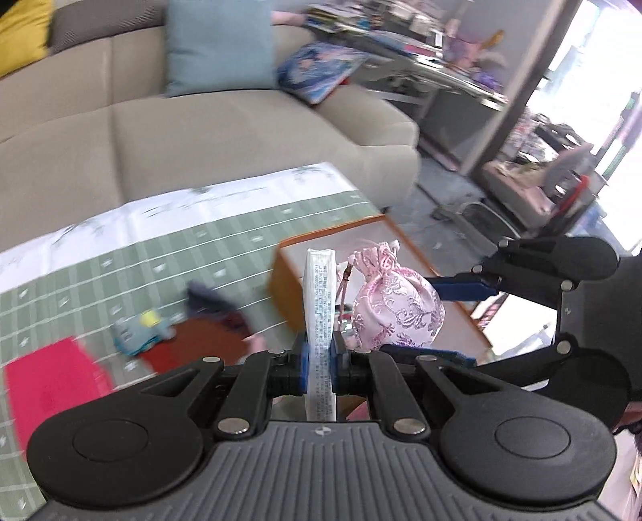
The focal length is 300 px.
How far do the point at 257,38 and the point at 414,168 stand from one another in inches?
31.90

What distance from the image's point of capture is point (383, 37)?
96.5 centimetres

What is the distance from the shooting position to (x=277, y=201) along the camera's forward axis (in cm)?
61.4

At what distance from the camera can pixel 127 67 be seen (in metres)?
0.741

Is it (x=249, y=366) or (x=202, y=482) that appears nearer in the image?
(x=202, y=482)

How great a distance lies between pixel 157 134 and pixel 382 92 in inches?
61.31

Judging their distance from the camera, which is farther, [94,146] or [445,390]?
[94,146]

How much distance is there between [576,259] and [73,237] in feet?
2.221

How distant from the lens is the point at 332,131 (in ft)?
3.010

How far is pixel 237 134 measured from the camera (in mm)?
736

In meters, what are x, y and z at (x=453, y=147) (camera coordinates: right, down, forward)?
(1.016, -0.916, 2.003)

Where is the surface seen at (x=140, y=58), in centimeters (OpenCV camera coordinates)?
(-67.0, -77.5, 75.0)

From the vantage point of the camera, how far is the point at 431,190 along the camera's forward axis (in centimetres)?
168.1

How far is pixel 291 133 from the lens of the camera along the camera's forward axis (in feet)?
2.697

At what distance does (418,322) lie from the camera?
0.156m

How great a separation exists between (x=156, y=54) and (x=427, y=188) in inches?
62.20

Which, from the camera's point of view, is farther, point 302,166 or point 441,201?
point 441,201

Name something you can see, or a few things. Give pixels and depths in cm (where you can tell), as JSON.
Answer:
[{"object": "grey-blue plush toy", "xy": [141, 329], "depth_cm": 33.5}, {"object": "dark red cloth", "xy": [201, 345], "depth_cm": 36.9}, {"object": "red box", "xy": [52, 381]}, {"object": "green checked cloth", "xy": [120, 273], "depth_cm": 41.1}, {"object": "white tissue pack", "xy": [320, 313], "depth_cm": 12.6}]
